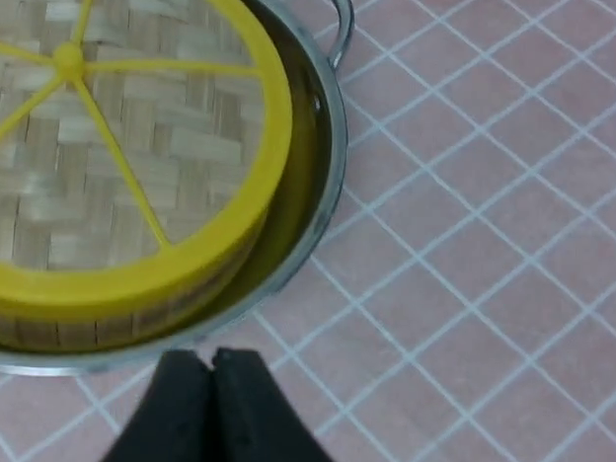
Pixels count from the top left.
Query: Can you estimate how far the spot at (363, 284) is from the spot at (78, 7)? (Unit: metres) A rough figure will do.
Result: Looks like 0.21 m.
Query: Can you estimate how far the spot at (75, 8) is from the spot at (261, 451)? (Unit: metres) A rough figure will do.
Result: Looks like 0.38 m.
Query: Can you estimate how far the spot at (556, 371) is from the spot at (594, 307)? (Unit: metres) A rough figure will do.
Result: Looks like 0.05 m.
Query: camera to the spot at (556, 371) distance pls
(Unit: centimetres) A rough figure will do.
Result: Roughly 47 cm.
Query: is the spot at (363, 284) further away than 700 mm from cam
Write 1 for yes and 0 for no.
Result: 0
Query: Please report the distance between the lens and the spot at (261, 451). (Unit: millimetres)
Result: 90 mm, roughly.
